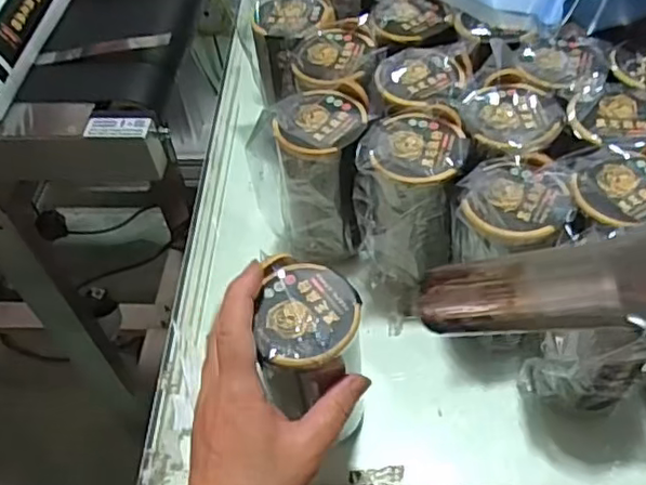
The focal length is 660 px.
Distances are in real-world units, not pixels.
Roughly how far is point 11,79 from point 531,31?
435 millimetres

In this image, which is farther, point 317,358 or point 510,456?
point 510,456

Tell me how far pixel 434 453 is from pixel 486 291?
0.737 ft

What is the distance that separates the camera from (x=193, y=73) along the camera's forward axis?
123.1cm

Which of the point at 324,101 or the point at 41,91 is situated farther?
the point at 41,91

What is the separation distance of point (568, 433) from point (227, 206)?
34.7 centimetres

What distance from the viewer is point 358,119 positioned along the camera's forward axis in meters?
0.47

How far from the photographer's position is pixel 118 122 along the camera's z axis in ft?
1.81

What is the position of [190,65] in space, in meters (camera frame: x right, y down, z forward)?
(-0.243, -0.326, 1.225)

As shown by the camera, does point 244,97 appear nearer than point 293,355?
No

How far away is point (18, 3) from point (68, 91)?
0.09 m

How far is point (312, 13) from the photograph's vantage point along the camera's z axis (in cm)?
54.7

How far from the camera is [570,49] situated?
498 millimetres

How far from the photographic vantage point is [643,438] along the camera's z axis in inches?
17.69

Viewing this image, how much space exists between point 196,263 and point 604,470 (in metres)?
0.35

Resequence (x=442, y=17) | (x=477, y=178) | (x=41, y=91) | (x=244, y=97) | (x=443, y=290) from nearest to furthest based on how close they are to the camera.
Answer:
(x=443, y=290)
(x=477, y=178)
(x=442, y=17)
(x=41, y=91)
(x=244, y=97)

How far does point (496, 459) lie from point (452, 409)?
45mm

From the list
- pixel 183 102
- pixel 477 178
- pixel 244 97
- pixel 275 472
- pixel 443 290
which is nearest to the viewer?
pixel 443 290

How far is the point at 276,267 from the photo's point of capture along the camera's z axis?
0.39 m

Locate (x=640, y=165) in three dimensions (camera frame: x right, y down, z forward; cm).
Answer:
(20.3, -5.0, 42.2)

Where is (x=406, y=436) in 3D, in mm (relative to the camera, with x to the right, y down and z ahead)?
(58, 135, 459)

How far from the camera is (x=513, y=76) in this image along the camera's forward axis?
1.554 feet

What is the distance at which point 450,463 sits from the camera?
1.464 ft
